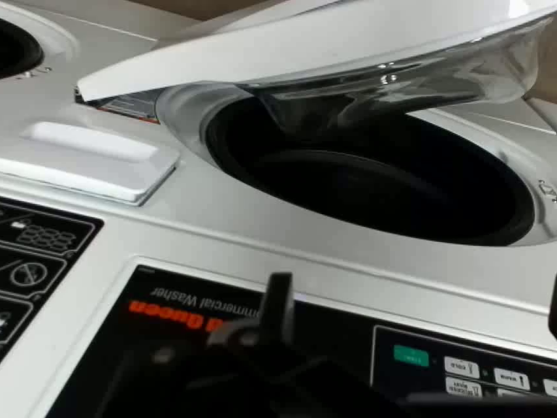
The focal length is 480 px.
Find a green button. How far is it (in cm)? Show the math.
Position in the image: (407, 354)
Opposite edges: (394, 351), (428, 360)
Size in pixels = √((428 - 394)² + (360 - 351)²) = 35 px
Physical size ≈ 2.3 cm
Depth = focal length × physical size / size in pixels = 480 × 2.3 / 35 = 31.5 cm
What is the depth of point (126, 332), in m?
0.278
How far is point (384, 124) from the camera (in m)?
0.807
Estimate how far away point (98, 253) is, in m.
0.320
